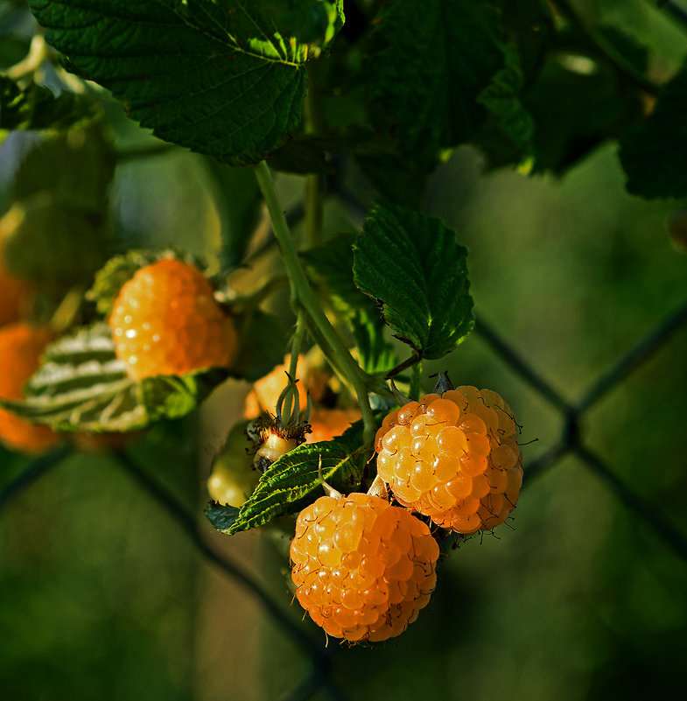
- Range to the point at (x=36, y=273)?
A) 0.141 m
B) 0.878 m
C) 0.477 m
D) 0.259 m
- D) 0.259 m
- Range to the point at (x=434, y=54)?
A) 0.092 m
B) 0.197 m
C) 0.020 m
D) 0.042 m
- B) 0.197 m
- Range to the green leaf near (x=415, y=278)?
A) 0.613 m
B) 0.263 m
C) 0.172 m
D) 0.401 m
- C) 0.172 m
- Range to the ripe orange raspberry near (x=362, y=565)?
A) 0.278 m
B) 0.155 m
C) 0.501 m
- B) 0.155 m
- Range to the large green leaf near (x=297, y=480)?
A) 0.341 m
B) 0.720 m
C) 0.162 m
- C) 0.162 m
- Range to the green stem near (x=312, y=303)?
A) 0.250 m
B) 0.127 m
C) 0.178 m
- C) 0.178 m
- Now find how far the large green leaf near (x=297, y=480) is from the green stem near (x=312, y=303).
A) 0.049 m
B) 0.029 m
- B) 0.029 m
